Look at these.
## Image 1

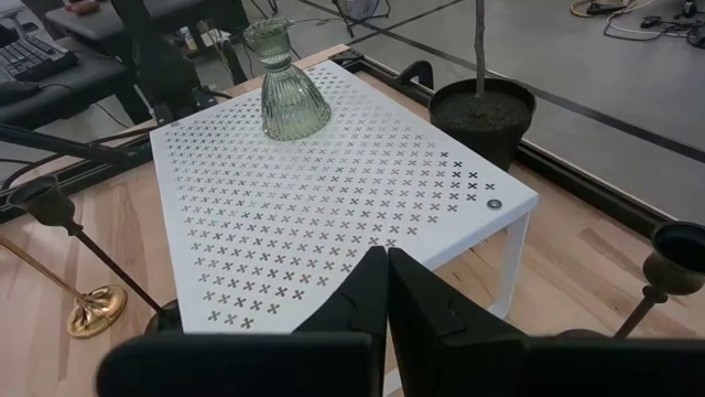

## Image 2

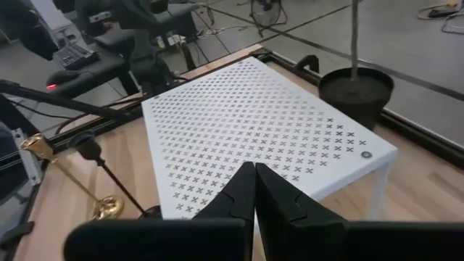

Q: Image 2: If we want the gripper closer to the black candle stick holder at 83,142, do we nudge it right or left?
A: Left.
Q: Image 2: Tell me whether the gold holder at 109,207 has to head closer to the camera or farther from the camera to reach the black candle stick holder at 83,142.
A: Closer.
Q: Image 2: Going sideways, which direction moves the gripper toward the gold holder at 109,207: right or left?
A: Left.
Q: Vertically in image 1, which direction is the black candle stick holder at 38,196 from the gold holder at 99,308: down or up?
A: Up.
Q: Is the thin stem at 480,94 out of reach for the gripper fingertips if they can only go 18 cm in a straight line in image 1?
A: Yes.
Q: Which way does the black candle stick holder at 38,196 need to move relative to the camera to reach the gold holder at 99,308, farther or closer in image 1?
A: Farther.
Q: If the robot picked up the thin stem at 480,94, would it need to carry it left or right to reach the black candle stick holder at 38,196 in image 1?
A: Left.
